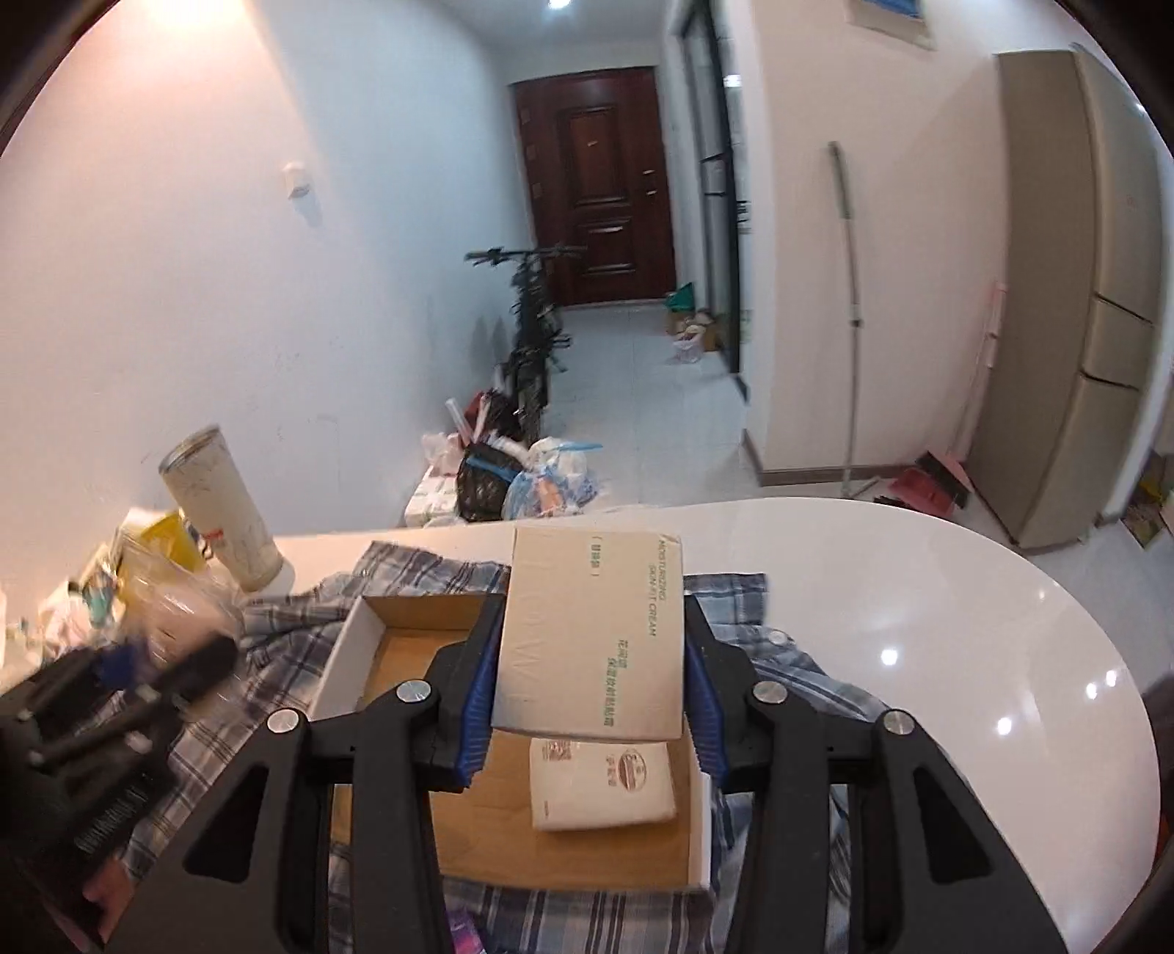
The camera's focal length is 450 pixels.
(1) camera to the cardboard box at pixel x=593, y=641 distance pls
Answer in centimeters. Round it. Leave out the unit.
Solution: 10
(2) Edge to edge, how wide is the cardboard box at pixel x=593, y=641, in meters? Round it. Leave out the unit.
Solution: 0.04
